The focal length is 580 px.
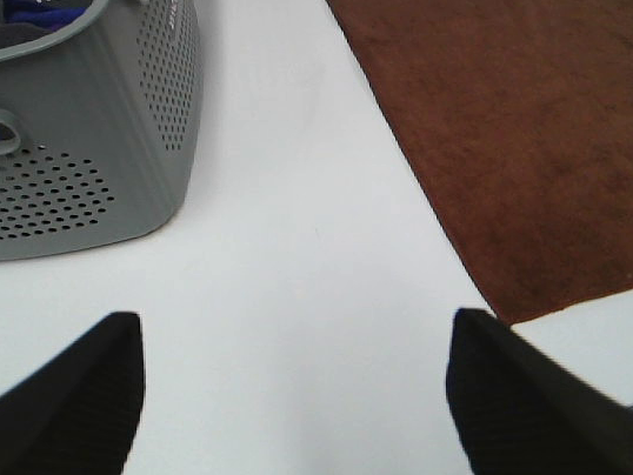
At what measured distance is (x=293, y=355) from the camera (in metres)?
0.39

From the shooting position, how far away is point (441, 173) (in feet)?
1.54

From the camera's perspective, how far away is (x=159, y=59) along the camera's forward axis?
421mm

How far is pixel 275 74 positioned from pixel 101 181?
9.42 inches

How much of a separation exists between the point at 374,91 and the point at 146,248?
0.25m

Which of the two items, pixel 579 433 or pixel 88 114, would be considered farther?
pixel 88 114

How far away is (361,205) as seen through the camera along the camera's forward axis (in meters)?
0.46

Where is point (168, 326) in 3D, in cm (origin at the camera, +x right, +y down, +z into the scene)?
(-10.5, 6.3, 41.7)

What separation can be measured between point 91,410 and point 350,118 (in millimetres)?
454

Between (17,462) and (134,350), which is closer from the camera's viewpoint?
(17,462)

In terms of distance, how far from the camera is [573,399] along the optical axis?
87 mm

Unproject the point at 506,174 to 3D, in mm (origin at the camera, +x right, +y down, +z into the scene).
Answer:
(149, -50, 462)

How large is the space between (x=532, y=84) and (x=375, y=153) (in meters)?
0.16

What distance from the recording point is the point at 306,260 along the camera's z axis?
436 mm

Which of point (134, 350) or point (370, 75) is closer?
point (134, 350)

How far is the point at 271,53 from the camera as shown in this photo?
0.59m

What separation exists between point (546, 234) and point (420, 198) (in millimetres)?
94

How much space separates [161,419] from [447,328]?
19.4cm

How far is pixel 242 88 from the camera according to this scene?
22.18 inches

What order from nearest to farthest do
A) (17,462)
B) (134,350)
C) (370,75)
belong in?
(17,462) → (134,350) → (370,75)

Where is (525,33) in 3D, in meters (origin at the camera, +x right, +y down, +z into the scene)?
(0.200, -0.196, 0.558)

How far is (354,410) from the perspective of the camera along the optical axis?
0.37 m

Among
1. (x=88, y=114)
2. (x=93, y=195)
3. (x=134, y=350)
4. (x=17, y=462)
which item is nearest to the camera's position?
(x=17, y=462)
